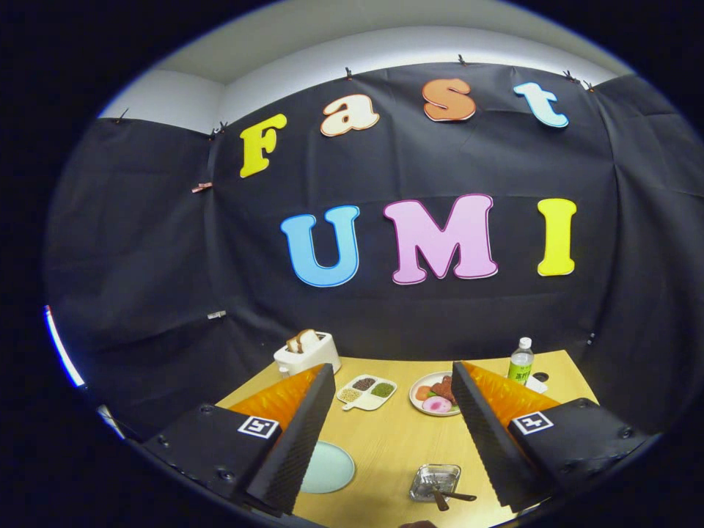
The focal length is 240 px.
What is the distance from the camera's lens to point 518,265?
0.689 metres

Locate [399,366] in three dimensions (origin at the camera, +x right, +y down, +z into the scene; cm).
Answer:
(15.9, 42.7, 78.9)

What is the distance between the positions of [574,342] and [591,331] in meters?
0.106

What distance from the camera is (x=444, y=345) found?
2.678 ft

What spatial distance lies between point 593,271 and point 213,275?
69.07 inches

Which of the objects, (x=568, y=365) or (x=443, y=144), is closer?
(x=568, y=365)

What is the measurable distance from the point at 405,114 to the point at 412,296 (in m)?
0.810

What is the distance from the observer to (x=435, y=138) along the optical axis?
0.722 meters

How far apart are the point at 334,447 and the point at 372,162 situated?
1007mm

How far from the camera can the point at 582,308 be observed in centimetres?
60.9

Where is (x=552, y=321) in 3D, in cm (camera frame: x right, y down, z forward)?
(76.0, 25.3, 66.2)

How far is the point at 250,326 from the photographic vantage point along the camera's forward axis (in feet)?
3.696

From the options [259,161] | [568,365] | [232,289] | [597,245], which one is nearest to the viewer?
[568,365]

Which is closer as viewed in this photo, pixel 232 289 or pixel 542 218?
pixel 542 218

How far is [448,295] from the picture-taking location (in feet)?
2.583

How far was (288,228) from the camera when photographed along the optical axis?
0.960 meters

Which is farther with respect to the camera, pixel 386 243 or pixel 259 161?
pixel 259 161

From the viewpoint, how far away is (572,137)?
1.675ft

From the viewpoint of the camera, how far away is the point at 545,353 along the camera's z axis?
23.04 inches

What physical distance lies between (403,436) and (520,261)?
2.403ft

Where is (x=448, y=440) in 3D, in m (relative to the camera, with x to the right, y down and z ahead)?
(0.195, 0.464, 0.370)

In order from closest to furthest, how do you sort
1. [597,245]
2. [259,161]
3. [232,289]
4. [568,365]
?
1. [568,365]
2. [597,245]
3. [259,161]
4. [232,289]

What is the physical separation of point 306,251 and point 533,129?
3.515ft
